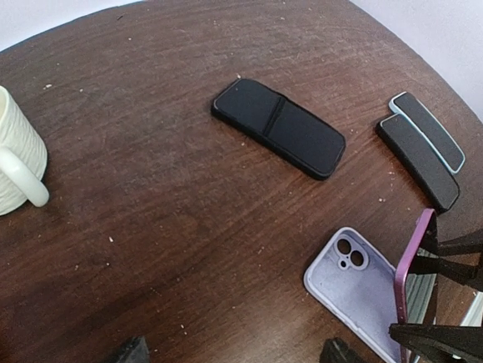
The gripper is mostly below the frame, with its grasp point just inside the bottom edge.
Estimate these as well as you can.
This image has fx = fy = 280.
Q1. how far to the lilac phone case near (356, 294) from the fingertips
Tell me briefly.
A1. Close to 184 mm.

Q2. What lateral correction lines the TCP up with the bare black phone near (256, 110)? Tell me briefly.
A2. Approximately 24 mm to the right.

Q3. Whether the purple phone near (416, 289) is to the gripper's right. Reply YES or NO.
A3. YES.

Q4. How far must the end effector travel sideways and vertically to aim directly at the white ribbed mug? Tell me briefly.
A4. It needs 180 mm to the left and 61 mm up.

